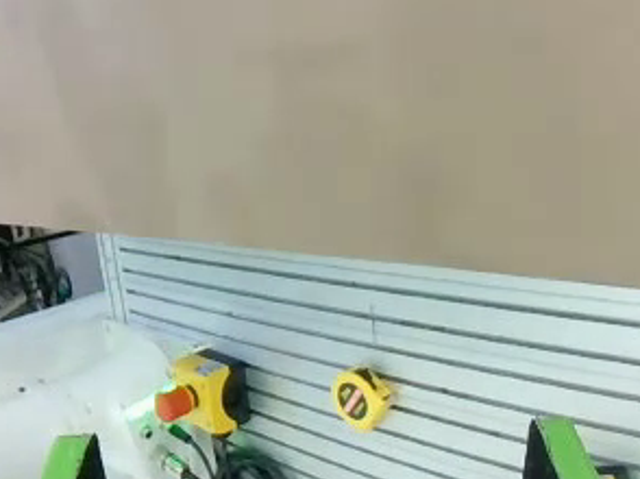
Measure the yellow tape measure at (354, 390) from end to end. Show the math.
Actual size ≈ 5.8 cm
Edge pixels: (339, 375), (380, 416)
Size in the image = √((380 - 339)² + (416 - 375)²) = 58 px
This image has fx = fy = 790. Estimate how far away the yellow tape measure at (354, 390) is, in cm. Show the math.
Distance from the camera = focal length · actual size / size in the image = 790 · 5.8 / 58 = 79.0 cm
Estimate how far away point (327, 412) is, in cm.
83.4
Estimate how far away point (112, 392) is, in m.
0.962
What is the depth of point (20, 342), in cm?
213.3
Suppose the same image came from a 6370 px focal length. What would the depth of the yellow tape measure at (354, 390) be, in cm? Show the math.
Distance from the camera = focal length · actual size / size in the image = 6370 · 5.8 / 58 = 637.0 cm
